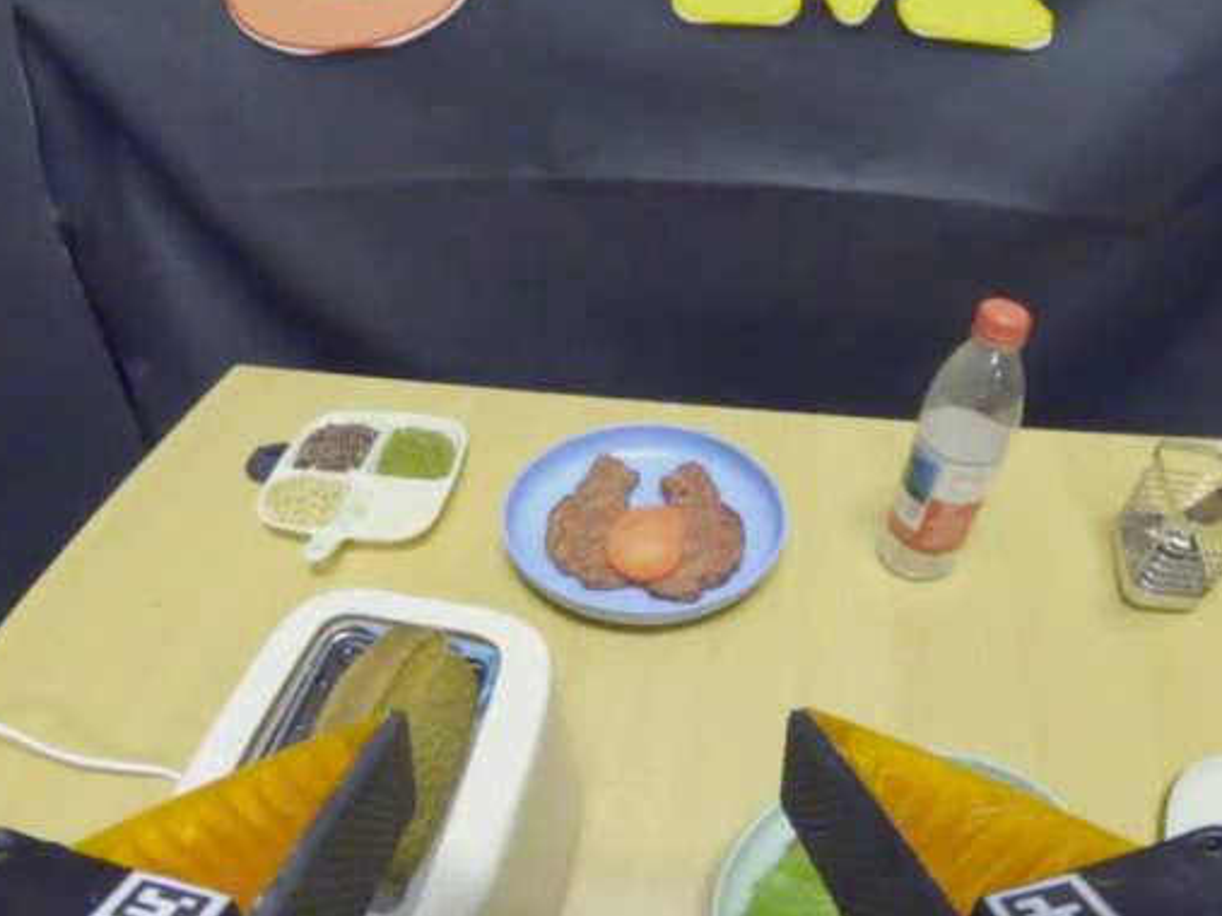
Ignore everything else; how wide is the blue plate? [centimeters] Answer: 20.3 centimetres
